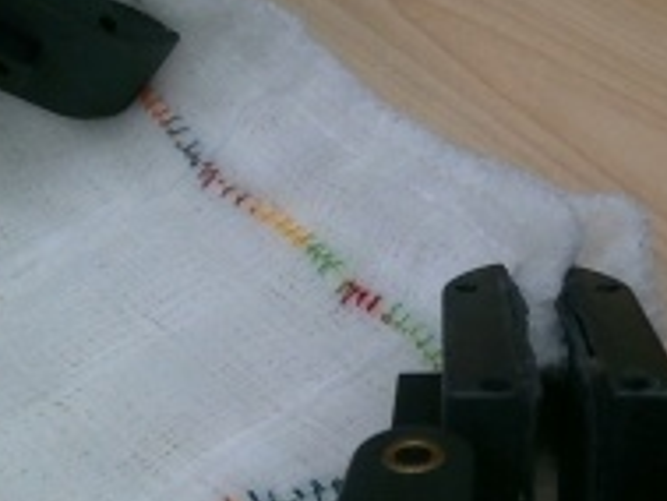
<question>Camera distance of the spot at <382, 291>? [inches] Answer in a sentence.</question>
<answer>In this image, the depth of the spot at <382, 291> is roughly 4.3in.</answer>
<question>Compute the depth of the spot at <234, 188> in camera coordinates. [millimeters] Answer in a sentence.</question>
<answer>From where the picture was taken, the spot at <234, 188> is about 127mm away.</answer>
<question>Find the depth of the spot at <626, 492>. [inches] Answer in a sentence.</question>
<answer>The estimated depth of the spot at <626, 492> from the camera is 2.8in.</answer>
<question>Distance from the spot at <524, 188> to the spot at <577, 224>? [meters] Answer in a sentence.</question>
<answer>From the spot at <577, 224> to the spot at <524, 188> it is 0.009m.</answer>
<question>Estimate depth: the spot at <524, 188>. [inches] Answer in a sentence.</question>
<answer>The spot at <524, 188> appears at a camera distance of 4.2in.</answer>
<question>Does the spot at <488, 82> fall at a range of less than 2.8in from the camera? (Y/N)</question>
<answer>N.</answer>
